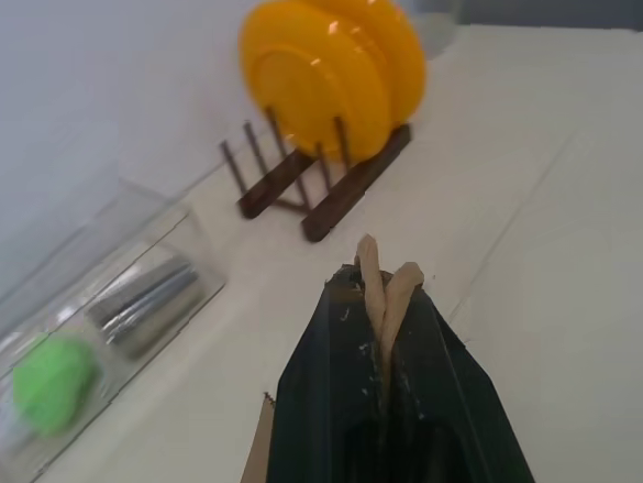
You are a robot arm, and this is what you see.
Query: Guess how far the spot at [157, 319] is from the lens.
Result: 39.8 cm.
Query: What's the camera's distance to the spot at [113, 371]?
Result: 38.6 cm.
Query: I want to know how far the spot at [519, 245] is from the camera.
Result: 38.2 cm.
